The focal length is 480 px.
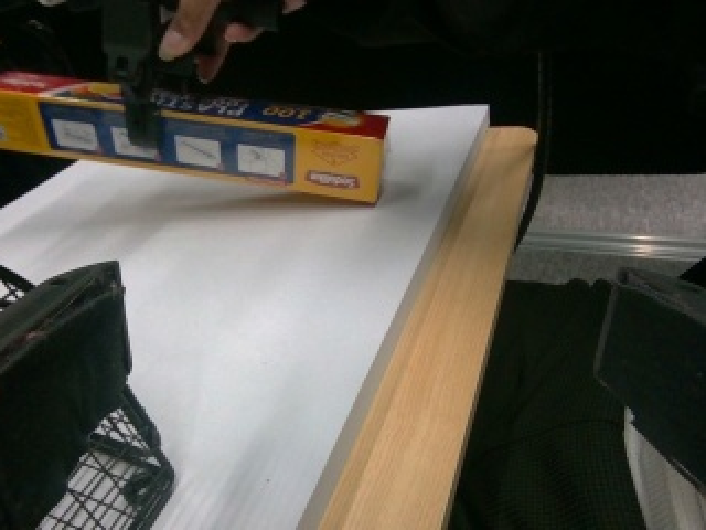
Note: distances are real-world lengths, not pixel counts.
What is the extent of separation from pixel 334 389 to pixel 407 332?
0.066 meters

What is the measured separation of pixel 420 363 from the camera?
0.271 metres

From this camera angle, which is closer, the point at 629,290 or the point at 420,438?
the point at 629,290

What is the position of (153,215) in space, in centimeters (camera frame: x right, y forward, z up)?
(-18.8, 43.8, 4.7)

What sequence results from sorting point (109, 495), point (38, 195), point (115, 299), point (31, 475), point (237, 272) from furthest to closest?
point (38, 195) → point (237, 272) → point (109, 495) → point (115, 299) → point (31, 475)

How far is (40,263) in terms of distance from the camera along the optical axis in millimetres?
401

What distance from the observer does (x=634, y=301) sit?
0.276 ft

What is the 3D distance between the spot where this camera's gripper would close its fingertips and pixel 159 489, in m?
0.157

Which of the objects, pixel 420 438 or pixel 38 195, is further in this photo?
pixel 38 195

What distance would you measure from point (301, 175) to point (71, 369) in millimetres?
317

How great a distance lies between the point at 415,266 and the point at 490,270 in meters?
0.051

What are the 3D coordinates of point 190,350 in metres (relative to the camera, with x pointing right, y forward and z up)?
(-0.099, 0.284, -0.052)

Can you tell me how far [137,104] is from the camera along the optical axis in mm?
344

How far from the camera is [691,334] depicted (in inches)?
2.91

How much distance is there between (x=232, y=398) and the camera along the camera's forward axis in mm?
249

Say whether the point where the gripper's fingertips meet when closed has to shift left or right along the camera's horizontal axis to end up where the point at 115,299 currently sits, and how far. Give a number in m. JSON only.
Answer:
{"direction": "left", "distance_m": 0.044}

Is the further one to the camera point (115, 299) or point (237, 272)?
point (237, 272)

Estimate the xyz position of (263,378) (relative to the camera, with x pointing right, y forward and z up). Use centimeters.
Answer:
(-4.9, 25.7, -6.2)

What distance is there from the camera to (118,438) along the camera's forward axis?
22.2 centimetres

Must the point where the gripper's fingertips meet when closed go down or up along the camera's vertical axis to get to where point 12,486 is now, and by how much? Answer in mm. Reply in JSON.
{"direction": "down", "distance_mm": 20}

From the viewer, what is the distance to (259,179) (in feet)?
1.251

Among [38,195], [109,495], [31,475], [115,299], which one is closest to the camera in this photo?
[31,475]

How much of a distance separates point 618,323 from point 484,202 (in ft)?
1.029

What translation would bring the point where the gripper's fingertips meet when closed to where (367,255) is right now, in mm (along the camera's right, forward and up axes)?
(8, 220, 14)

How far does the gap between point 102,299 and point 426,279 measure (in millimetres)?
263

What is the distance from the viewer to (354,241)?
0.349 m
